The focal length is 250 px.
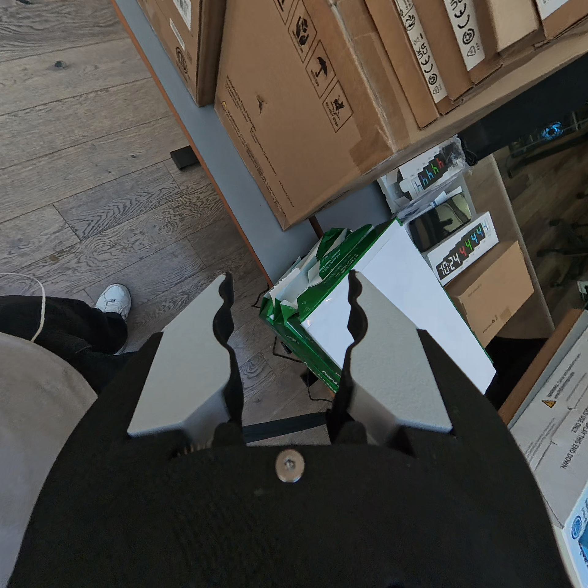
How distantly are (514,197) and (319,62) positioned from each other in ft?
9.22

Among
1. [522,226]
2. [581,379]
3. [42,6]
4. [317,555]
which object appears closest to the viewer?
[317,555]

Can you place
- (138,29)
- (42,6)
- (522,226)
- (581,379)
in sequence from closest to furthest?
1. (138,29)
2. (581,379)
3. (42,6)
4. (522,226)

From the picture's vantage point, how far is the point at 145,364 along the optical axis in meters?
0.08

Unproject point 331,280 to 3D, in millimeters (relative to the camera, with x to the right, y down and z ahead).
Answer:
(65, -23, 431)

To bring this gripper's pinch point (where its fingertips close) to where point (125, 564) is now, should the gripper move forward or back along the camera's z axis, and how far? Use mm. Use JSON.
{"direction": "back", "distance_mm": 114}

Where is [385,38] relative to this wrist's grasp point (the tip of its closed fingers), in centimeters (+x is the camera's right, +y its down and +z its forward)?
(9.1, -23.6, 8.7)

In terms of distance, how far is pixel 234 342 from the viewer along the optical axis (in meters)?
1.22

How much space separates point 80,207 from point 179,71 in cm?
82.4

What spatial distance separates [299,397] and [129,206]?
4.064 feet

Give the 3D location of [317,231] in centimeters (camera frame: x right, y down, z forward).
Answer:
(5.9, -15.6, 61.1)

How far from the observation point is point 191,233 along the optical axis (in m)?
1.15

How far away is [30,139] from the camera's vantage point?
0.93 m

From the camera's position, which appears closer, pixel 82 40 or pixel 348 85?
pixel 348 85

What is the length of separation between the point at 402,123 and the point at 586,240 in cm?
360.3

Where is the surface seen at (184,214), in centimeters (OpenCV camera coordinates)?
(-50.5, -36.8, 114.1)

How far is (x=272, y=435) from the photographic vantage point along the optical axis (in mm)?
1294

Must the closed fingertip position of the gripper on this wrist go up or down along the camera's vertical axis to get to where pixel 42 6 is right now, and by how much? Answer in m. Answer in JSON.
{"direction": "up", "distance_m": 1.090}

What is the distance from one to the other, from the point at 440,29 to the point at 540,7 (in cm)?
6.9

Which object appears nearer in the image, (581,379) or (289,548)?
(289,548)

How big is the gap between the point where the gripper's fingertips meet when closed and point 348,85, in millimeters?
238

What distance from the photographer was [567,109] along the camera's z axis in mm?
711

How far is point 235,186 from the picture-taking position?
0.53 metres

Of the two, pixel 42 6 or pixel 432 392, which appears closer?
pixel 432 392

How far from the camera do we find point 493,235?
0.73 metres

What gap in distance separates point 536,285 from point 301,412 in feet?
8.30

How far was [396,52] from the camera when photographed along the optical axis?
241 mm
